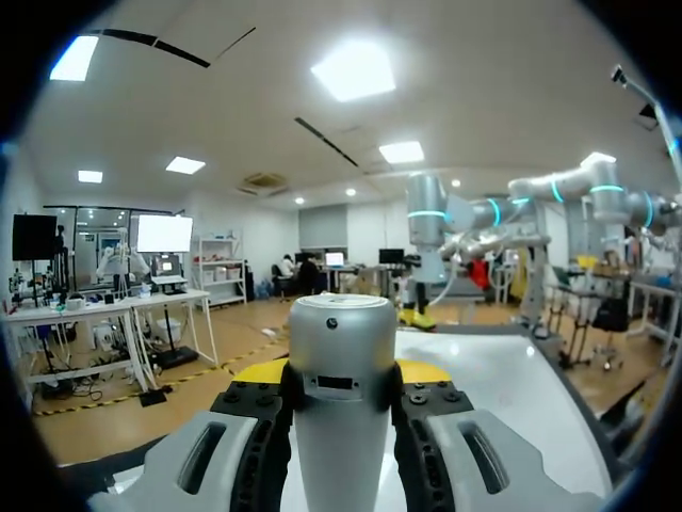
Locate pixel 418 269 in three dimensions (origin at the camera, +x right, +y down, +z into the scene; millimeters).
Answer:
(179, 14, 544)

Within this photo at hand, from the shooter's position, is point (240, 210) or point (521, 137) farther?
point (240, 210)

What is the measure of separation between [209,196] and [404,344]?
16.924 ft

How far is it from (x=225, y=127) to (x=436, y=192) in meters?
2.766

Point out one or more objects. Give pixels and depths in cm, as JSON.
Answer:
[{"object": "silver inspection probe", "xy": [341, 321], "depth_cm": 8.5}]

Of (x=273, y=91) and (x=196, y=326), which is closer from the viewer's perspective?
(x=273, y=91)

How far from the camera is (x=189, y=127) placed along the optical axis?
6.160ft

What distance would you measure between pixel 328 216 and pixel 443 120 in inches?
155.63

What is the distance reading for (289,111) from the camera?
2.029 metres

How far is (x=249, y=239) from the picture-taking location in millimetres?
5126

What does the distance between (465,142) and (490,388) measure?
3319 mm

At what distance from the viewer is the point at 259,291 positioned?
17.181 feet

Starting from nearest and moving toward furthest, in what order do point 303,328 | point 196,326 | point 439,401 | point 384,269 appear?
point 439,401 < point 303,328 < point 196,326 < point 384,269

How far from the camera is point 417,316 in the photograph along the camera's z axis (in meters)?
0.587

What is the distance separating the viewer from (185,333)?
2.475 m

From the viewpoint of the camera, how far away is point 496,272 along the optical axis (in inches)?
159.56

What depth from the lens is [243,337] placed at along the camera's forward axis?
264.5 centimetres

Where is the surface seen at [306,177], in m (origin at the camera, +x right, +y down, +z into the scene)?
(-0.777, -1.678, 4.132)
